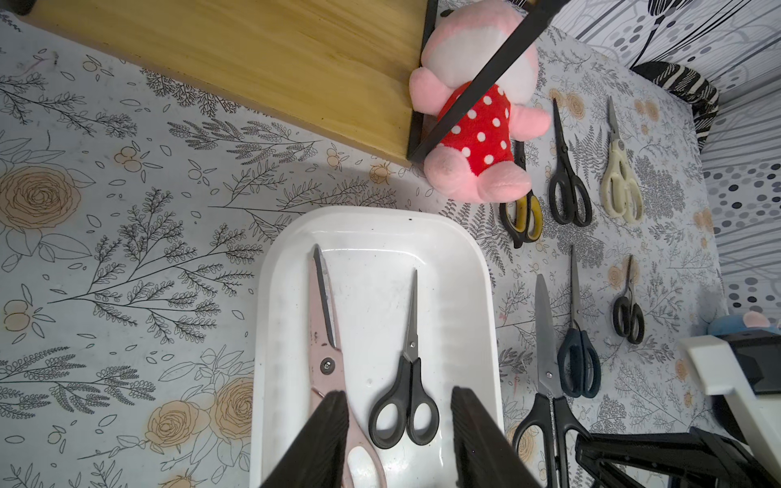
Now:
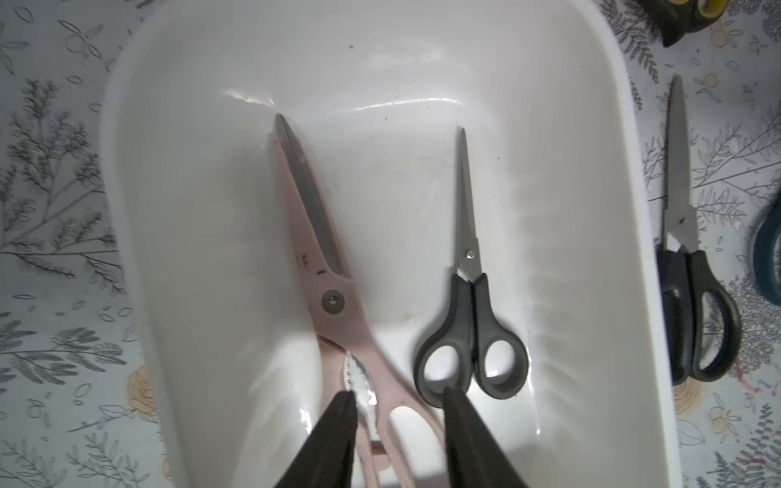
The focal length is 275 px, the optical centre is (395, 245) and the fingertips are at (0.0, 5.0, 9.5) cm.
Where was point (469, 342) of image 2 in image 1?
[406, 403]
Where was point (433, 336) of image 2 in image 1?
[384, 396]
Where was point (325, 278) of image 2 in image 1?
[326, 349]
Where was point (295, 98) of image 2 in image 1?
[329, 238]
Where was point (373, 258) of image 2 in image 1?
[355, 339]
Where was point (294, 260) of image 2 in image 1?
[308, 334]
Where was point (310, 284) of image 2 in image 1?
[316, 351]
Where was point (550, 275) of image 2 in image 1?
[454, 364]
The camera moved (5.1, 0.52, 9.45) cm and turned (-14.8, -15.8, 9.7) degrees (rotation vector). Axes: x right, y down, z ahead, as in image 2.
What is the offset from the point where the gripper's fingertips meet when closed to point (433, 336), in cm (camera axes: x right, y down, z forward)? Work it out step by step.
In image 1: (384, 396)
Lens distortion: small
Without the rotation = (384, 396) rotated by (14.8, 15.8, -9.7) degrees = (477, 311)
Disparity in x = 477 - 433 = 44 px
Pixels from centre = 477 - 395 = 82 px
Depth = (focal length * move right - pixels from centre * move ahead) / disparity = (275 * 5.1 - 82 * 9.45) / 44 = (1402.5 - 774.9) / 44 = 627.6 / 44 = 14.3 cm
Right of the camera: about 1.9 cm
Down from the camera: about 4.4 cm
Offset = (right, down, depth) - fingertips = (1.9, 4.4, 14.3) - (0.0, 5.0, 9.5) = (1.9, -0.6, 4.8) cm
If I closed now, would that point be between the fingertips? no
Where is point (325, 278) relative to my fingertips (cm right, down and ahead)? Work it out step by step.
In image 1: (326, 349)
Lens distortion: small
Without the rotation = (326, 349) rotated by (14.8, 15.8, -9.7) degrees = (416, 275)
Disparity in x = 416 - 325 = 91 px
Pixels from centre = 416 - 395 = 21 px
Depth = (focal length * move right - pixels from centre * move ahead) / disparity = (275 * 5.1 - 21 * 9.45) / 91 = (1402.5 - 198.45) / 91 = 1204.05 / 91 = 13.2 cm
Right of the camera = (x - centre x) * depth / focal length = (325 - 395) * 13.2 / 275 = -3.4 cm
Down from the camera = (y - centre y) * depth / focal length = (278 - 245) * 13.2 / 275 = 1.6 cm
Offset = (right, down, depth) - fingertips = (-3.4, 1.6, 13.2) - (0.0, 5.0, 9.5) = (-3.4, -3.4, 3.7) cm
If I closed now, would that point be between the fingertips? no
